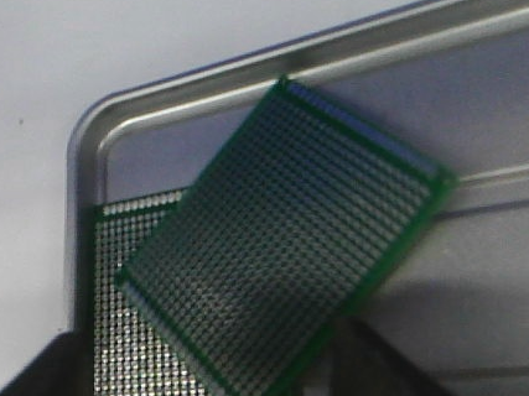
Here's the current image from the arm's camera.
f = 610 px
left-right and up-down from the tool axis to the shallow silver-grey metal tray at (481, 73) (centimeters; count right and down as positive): (6.9, -4.7)
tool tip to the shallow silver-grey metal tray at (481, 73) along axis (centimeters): 6.3
